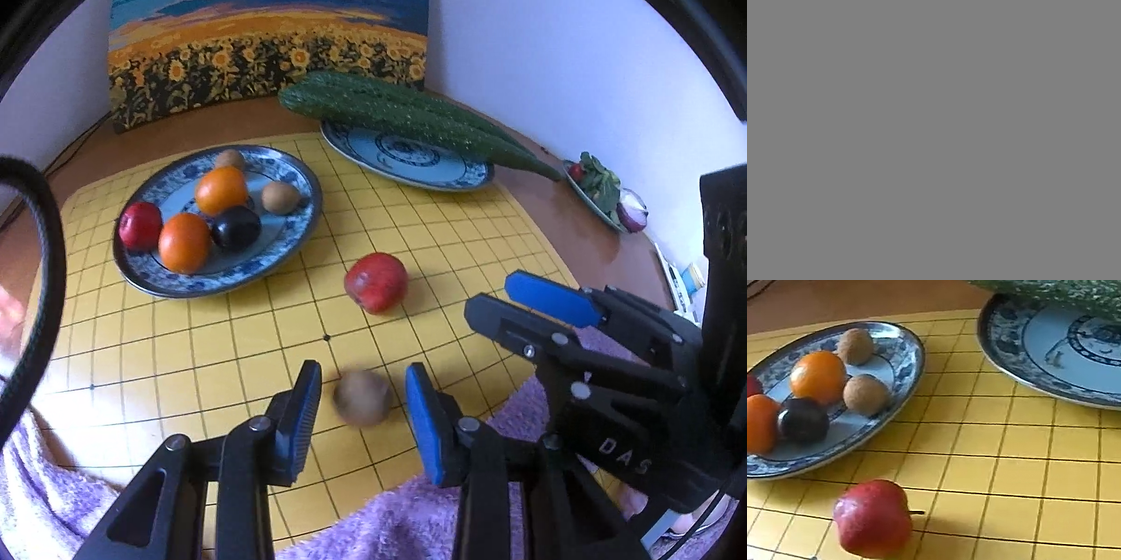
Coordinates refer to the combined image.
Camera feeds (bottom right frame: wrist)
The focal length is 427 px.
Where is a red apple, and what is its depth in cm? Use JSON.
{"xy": [873, 519], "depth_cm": 15.4}
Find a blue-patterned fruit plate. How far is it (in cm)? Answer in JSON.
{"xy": [904, 353], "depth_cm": 26.1}
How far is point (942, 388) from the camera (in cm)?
24.5
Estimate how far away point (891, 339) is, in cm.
27.4
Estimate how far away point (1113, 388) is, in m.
0.211
